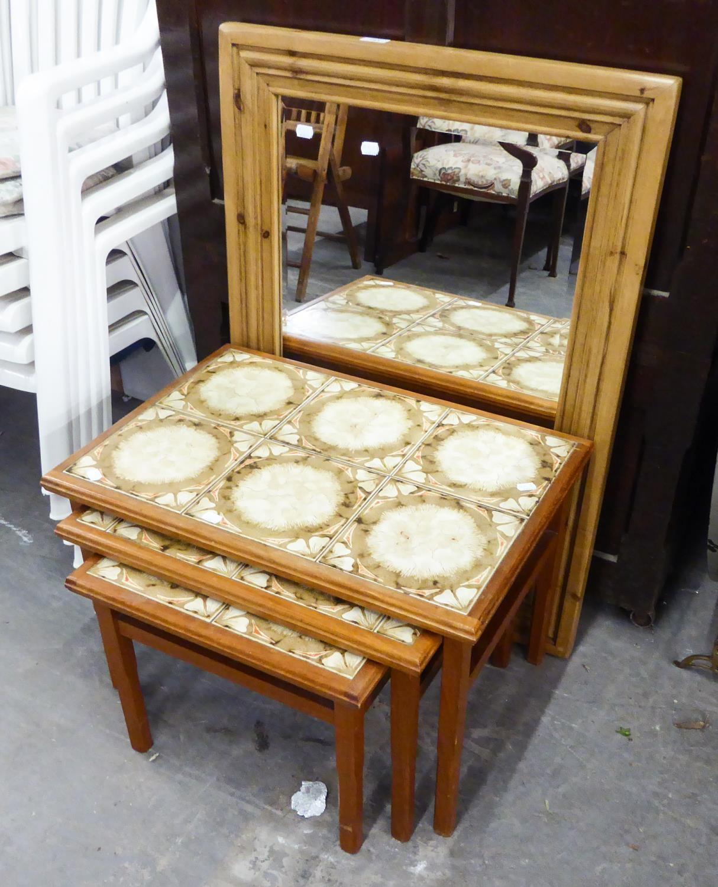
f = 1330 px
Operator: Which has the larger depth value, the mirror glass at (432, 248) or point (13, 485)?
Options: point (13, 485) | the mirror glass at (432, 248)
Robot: point (13, 485)
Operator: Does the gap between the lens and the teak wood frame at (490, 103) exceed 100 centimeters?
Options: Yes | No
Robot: Yes
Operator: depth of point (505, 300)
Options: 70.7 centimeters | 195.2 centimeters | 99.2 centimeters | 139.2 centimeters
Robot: 195.2 centimeters
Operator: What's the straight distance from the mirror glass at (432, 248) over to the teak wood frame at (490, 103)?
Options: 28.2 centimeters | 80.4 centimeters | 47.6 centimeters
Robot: 28.2 centimeters
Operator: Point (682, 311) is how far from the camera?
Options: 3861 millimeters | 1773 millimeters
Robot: 1773 millimeters
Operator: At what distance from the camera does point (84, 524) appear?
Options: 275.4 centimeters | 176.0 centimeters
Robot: 176.0 centimeters
